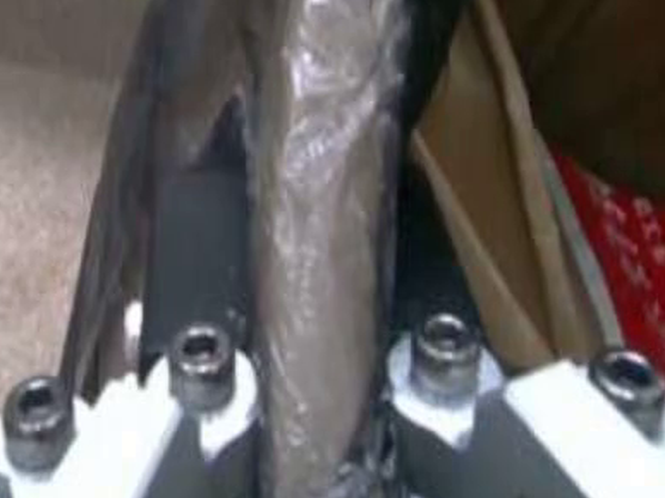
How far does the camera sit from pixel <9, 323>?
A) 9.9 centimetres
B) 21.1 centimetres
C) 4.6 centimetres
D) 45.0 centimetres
D
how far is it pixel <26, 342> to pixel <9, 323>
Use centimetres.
1.5 centimetres
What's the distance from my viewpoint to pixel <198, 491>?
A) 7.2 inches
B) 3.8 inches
B
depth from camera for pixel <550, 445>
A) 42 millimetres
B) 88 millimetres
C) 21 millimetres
B
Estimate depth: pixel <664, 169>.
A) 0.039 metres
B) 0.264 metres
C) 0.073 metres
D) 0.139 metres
B
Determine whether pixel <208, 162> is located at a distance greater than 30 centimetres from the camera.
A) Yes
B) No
B
